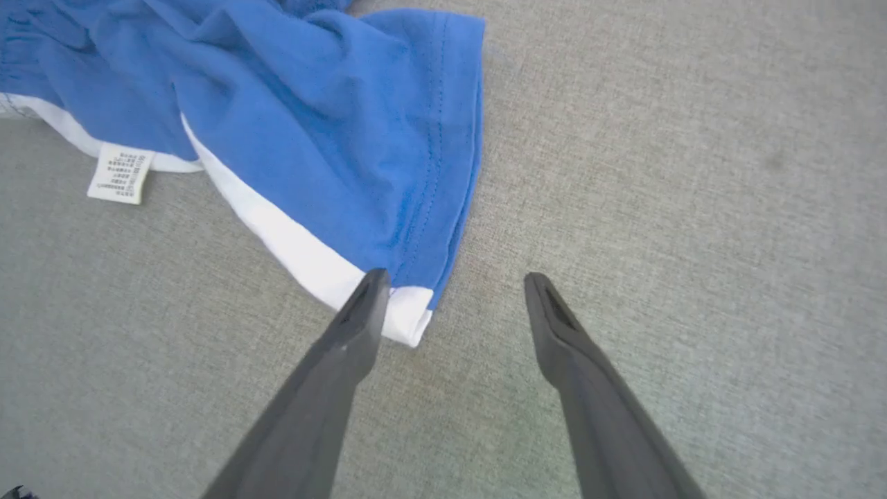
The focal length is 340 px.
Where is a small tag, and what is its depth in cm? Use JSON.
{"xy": [125, 161], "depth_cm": 15.4}
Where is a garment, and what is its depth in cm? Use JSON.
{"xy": [303, 99], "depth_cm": 12.7}
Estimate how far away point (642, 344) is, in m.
0.119
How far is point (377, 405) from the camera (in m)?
0.126
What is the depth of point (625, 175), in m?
0.133
